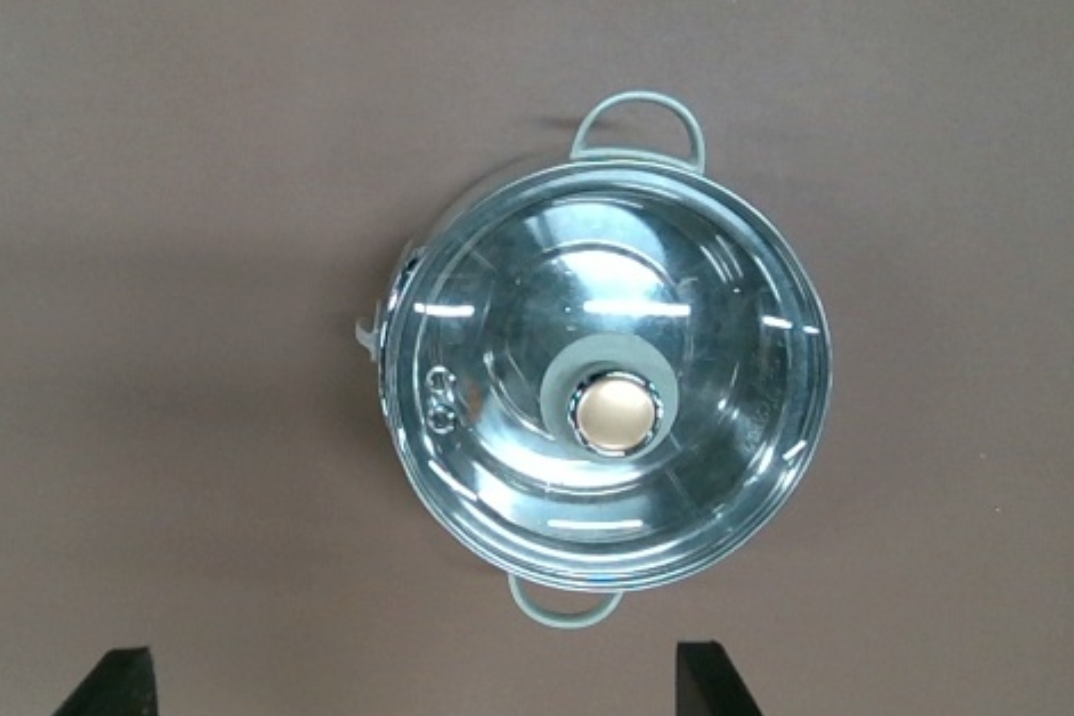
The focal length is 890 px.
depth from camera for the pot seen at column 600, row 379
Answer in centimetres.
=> 42.4
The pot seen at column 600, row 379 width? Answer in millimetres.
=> 240
